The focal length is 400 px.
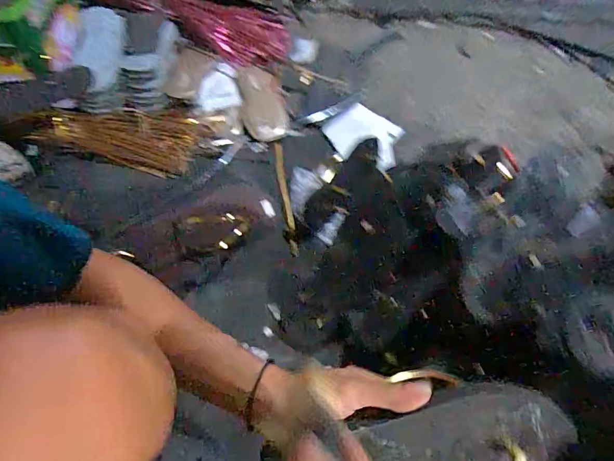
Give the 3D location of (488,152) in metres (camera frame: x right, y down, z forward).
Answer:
(0.354, -0.153, 0.790)

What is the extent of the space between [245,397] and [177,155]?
0.576m

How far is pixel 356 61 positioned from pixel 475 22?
1.105ft

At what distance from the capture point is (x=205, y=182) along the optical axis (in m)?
0.765

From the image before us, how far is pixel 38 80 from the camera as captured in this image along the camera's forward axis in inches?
28.32

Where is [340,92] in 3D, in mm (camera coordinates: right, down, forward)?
(82, -336, 980)

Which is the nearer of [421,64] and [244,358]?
[244,358]

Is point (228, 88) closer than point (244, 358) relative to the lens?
No

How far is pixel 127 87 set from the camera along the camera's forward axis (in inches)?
31.34

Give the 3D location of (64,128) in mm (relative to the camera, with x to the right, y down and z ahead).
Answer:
(-444, -188, 740)

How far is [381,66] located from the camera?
42.13 inches

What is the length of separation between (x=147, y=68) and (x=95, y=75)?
0.096m

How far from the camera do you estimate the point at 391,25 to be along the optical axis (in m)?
1.016

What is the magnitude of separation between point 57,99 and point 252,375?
678 millimetres

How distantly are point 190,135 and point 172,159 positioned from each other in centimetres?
6.6

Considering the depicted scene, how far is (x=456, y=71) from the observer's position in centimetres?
107.8

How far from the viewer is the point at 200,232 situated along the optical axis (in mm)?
631

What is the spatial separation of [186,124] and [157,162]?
10.5 centimetres

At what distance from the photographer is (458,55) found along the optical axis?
42.09 inches

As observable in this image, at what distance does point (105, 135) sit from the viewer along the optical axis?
755 mm

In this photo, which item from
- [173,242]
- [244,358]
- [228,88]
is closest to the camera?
[244,358]

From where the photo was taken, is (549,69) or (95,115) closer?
(95,115)

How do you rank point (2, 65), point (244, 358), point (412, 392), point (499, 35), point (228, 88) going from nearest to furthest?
point (412, 392) → point (244, 358) → point (2, 65) → point (228, 88) → point (499, 35)
